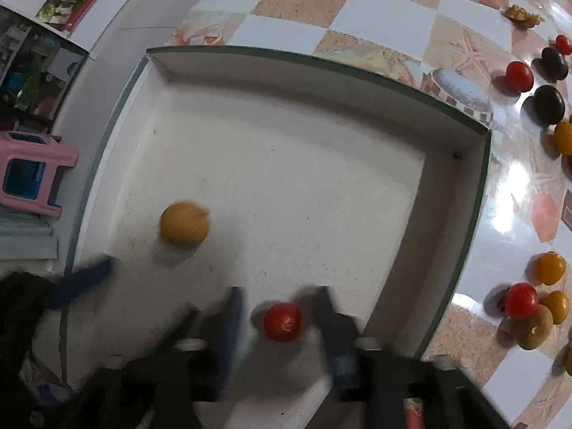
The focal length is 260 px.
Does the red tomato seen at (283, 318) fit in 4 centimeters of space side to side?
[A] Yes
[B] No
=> [A]
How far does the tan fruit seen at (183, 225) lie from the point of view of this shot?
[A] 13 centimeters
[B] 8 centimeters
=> [A]
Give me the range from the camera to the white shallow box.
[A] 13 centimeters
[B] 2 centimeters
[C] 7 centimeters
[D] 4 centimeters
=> [A]
